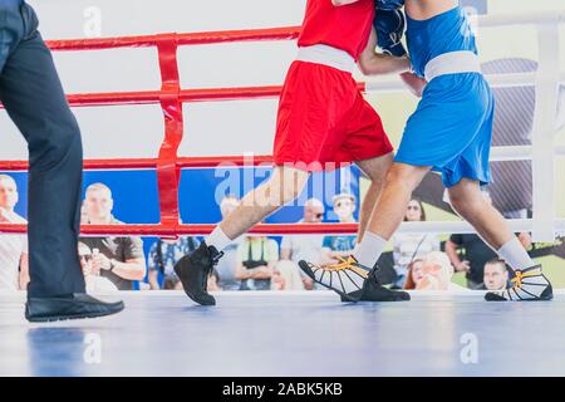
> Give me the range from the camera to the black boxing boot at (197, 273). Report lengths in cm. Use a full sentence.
Seen from the camera, the black boxing boot at (197, 273) lies at a depth of 406.1 centimeters.
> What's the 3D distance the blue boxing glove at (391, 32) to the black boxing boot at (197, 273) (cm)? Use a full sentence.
Measured in 3D, the distance from the blue boxing glove at (391, 32) to the black boxing boot at (197, 273) is 120.5 centimeters.
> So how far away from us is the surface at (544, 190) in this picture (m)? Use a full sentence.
The distance from the camera to the surface at (544, 190) is 4.606 meters.
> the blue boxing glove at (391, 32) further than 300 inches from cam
No
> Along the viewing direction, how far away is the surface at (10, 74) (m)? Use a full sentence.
The estimated depth of the surface at (10, 74) from the camera is 3.445 meters.
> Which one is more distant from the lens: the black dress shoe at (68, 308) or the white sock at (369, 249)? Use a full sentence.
From the camera's viewpoint, the farther of the black dress shoe at (68, 308) and the white sock at (369, 249) is the white sock.
